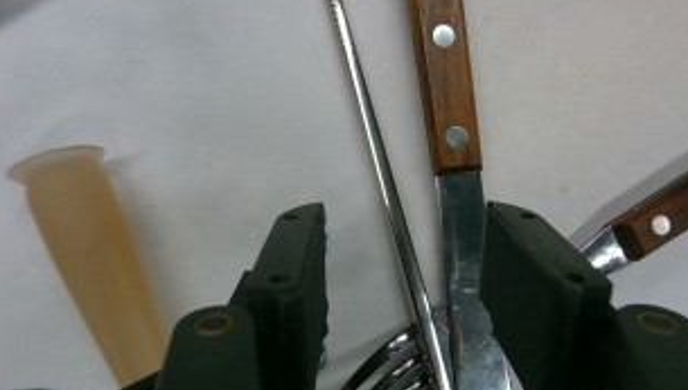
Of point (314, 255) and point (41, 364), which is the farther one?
point (41, 364)

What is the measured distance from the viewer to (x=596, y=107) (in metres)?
0.148

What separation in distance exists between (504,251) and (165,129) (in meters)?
0.092

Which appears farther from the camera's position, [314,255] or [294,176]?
[294,176]

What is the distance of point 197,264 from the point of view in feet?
0.429

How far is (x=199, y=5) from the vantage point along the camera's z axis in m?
0.137

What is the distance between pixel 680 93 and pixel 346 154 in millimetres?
109

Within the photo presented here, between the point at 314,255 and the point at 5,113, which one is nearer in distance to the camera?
the point at 314,255

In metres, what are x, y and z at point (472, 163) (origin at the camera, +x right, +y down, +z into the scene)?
(0.035, -0.009, 0.133)

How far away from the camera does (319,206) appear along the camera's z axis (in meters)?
0.103

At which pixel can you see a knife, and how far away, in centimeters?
(452,163), 13.2 centimeters

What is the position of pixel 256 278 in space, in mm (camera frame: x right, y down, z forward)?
(-13, 13, 75)

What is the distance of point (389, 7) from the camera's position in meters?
0.143

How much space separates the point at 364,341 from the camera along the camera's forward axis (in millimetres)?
134

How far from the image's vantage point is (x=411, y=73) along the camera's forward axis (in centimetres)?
14.2

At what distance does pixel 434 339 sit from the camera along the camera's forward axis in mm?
133

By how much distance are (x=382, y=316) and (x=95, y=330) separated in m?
0.071
